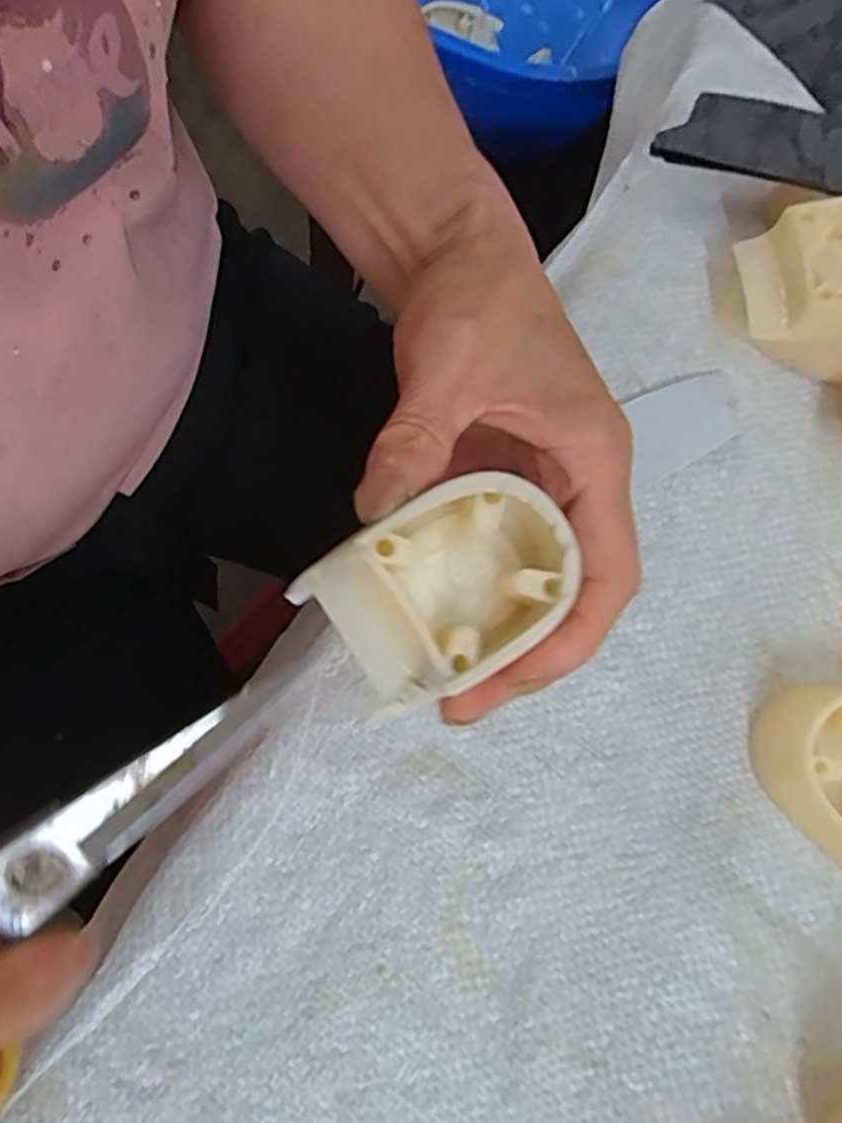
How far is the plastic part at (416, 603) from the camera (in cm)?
18.5
